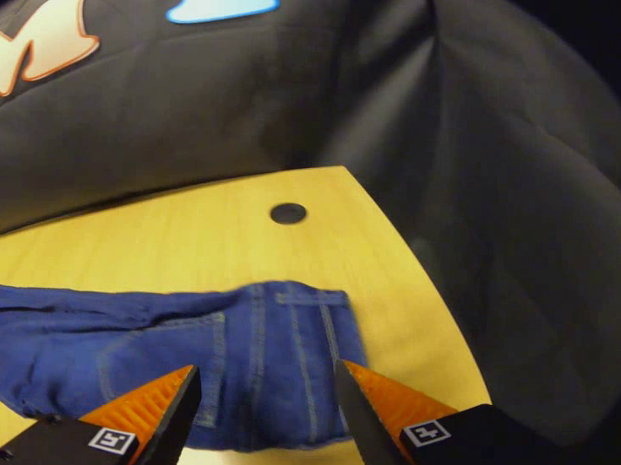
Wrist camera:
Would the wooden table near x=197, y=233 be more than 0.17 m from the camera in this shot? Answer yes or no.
Yes.
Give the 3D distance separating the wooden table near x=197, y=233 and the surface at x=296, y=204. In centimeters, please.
16.4 cm.
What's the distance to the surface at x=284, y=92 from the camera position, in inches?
16.4 in.
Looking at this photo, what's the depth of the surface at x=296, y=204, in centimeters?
43.3 cm.
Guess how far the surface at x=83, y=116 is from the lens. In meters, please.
0.285 m.
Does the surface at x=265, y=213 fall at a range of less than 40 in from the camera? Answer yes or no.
Yes.
